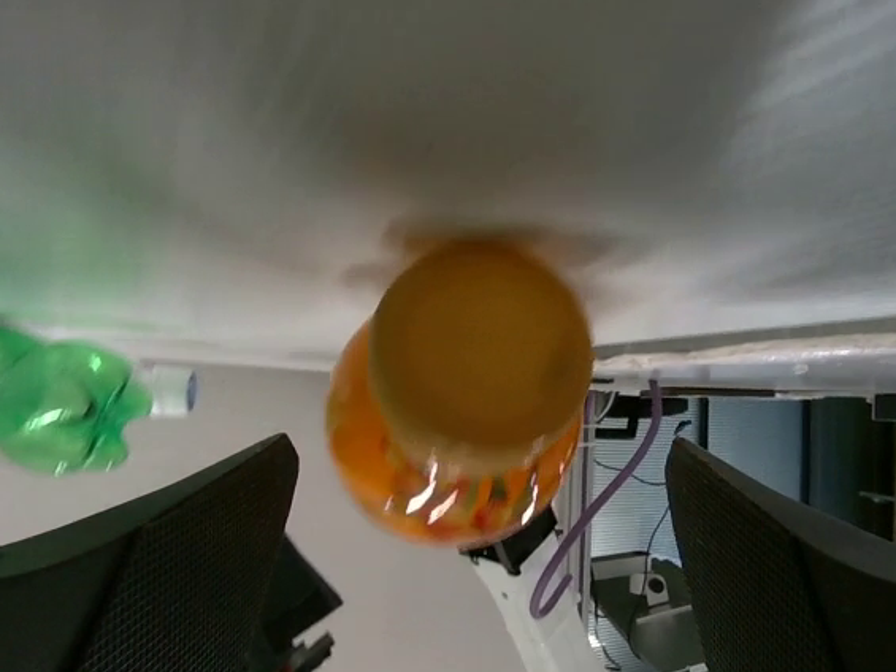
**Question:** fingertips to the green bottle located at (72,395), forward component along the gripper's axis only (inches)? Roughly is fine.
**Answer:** 3 in

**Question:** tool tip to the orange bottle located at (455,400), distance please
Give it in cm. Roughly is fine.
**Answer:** 5 cm

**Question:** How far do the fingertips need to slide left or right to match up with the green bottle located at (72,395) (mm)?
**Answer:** 184 mm left

